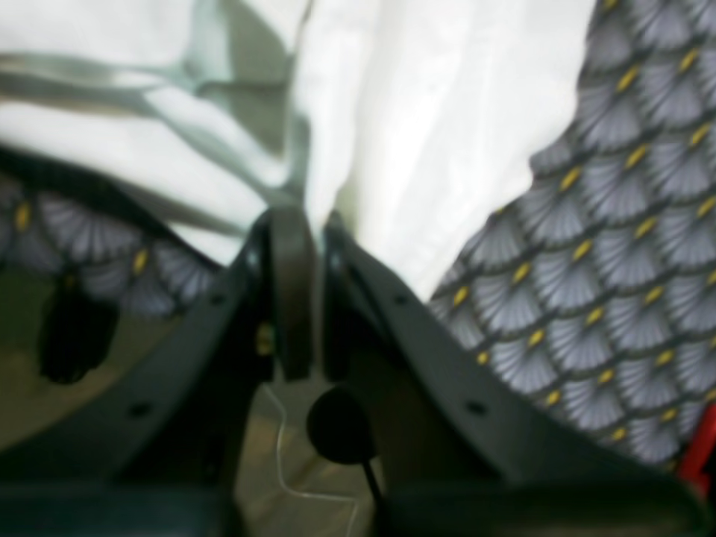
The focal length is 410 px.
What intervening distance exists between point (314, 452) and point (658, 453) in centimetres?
92.0

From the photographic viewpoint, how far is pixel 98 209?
0.125 m

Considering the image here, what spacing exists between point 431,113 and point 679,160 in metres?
0.108

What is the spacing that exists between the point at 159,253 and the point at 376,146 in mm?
79

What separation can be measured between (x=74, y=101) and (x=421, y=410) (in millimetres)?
122

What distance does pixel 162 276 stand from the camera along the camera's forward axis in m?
0.134

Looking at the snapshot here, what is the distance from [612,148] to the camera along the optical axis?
16.2cm

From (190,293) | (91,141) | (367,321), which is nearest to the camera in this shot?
(367,321)

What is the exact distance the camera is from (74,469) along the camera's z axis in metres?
0.043

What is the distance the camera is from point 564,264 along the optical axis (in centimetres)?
17.0

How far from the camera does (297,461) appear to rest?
1003mm

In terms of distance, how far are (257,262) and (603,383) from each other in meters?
0.166

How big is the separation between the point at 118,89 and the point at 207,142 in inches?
1.11

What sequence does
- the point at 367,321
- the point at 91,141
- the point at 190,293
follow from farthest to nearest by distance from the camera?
1. the point at 190,293
2. the point at 91,141
3. the point at 367,321

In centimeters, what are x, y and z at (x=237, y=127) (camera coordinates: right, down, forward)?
(-3.5, -4.1, 11.6)

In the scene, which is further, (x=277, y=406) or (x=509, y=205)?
(x=277, y=406)

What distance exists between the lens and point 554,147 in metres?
0.157

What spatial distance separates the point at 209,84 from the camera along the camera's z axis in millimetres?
113

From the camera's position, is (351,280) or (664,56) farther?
(664,56)

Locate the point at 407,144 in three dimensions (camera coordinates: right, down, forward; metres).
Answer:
(0.014, -0.037, 0.125)

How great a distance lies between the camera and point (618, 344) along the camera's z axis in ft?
0.602

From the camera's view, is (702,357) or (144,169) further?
(702,357)

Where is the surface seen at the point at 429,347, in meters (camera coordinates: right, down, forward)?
(0.012, 0.014, 0.072)
